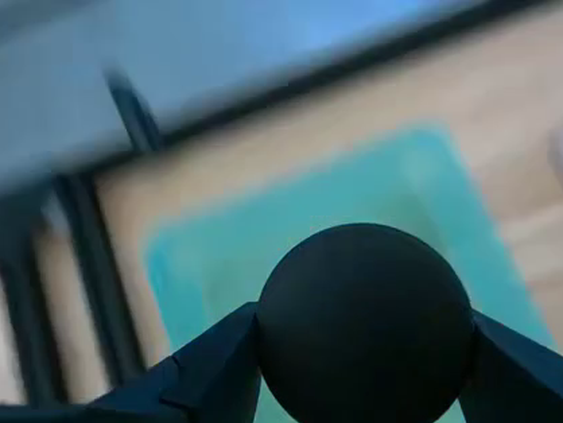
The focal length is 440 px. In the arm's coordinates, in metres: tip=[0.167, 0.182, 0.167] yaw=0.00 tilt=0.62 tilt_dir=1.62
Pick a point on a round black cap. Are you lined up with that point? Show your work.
Round black cap: pixel (365, 352)
Going straight down, the gripper lands at: (354, 322)
Offset right in the picture ≈ 0.001 m
Offset up in the picture ≈ -0.008 m
Picture right, in the arm's axes = (cos(yaw), sin(yaw)) = (cos(0.00), sin(0.00)) = (1.000, 0.000)
Picture up, in the arm's axes = (-sin(yaw), cos(yaw)) = (0.000, 1.000)
Move = offset right × picture right + offset up × picture up = 0.001 × (1.000, 0.000) + (-0.008) × (0.000, 1.000) = (0.001, -0.008) m
New position = tip + move = (0.167, 0.182) + (0.001, -0.008) = (0.168, 0.174) m
Length of the move = √(0.001² + (-0.008)²) = 0.008 m
Lined up (within 0.02 m)? 0.008 < 0.02, so yes
